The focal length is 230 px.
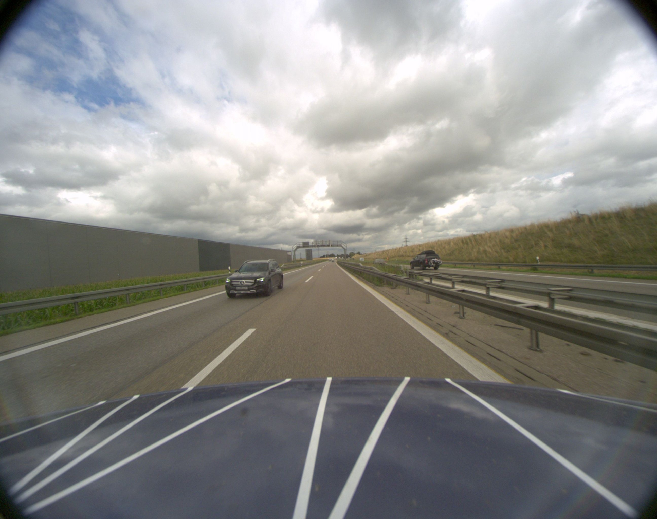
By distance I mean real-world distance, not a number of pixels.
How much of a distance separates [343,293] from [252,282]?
4.33m

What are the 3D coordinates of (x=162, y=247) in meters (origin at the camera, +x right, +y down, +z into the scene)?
(-57.05, -5.03, 78.56)

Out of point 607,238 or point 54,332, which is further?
point 607,238

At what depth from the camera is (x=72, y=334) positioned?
5932 mm

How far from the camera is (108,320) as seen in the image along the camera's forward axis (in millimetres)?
7503

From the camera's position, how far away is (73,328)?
22.1 ft

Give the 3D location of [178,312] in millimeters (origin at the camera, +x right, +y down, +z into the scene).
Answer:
(-5355, 1768, 8155)

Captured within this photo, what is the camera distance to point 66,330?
21.3 feet

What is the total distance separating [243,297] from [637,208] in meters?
36.6

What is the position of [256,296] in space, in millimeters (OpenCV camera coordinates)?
(-3541, 1668, 11182)

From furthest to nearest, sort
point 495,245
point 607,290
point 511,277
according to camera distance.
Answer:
point 495,245, point 511,277, point 607,290

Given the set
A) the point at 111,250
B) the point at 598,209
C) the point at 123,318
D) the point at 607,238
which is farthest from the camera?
the point at 111,250

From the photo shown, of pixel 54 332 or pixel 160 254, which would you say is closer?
pixel 54 332

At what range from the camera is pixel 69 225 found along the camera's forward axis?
51.2 m

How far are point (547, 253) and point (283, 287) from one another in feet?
94.4

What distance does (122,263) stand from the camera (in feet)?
209

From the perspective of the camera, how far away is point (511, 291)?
6.43 meters

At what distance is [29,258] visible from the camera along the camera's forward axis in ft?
146

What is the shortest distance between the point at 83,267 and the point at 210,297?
67.0m

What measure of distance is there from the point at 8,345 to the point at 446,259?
25382 mm

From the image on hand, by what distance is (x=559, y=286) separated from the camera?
34.7ft

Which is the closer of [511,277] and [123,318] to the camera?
[123,318]

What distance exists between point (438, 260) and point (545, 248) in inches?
569
